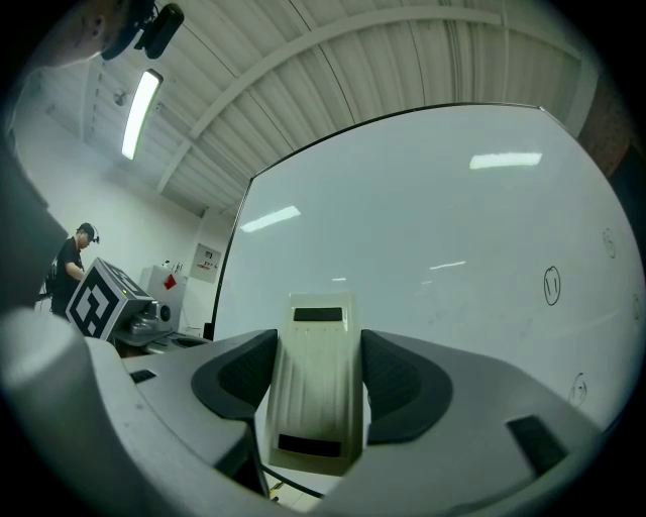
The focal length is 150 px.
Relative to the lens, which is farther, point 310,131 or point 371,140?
point 310,131

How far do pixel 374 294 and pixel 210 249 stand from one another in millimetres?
2744

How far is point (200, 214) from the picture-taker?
2164 mm

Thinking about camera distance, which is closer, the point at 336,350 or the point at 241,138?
the point at 336,350

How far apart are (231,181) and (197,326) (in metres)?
2.152

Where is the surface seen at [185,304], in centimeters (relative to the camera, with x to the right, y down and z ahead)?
(-195.2, 66.7, 167.3)

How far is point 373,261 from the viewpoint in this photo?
221 mm

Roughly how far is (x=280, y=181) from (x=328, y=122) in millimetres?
1287

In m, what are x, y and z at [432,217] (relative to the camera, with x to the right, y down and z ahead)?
(0.166, -0.061, 0.199)

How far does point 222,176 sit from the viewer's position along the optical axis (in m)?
1.677

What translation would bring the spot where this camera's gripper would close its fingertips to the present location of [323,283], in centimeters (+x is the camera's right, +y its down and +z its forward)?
(0.8, -1.1, 14.0)

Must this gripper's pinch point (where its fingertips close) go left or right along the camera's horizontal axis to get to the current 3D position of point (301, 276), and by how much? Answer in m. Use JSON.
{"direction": "left", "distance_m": 0.032}

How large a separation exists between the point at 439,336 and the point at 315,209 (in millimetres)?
303

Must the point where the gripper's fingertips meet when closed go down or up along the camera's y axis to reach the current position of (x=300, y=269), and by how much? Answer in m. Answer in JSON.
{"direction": "up", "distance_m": 0.031}

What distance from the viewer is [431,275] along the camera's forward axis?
17.7 centimetres

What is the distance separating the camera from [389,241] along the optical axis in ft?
0.722

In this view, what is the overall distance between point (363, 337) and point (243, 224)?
1.519 ft

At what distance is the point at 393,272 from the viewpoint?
0.666ft

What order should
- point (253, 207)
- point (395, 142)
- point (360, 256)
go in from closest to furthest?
point (360, 256) → point (395, 142) → point (253, 207)

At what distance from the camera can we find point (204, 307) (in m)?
1.925

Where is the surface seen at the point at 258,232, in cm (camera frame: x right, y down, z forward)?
(-16.8, -6.4, 37.8)

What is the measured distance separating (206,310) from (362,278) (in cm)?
265.1

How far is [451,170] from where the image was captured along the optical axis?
8.00 inches

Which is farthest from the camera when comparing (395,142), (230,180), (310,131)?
(230,180)

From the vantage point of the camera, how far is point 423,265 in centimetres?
18.6

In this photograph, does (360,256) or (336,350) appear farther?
(360,256)

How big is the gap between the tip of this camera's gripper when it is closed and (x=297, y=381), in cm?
3.9
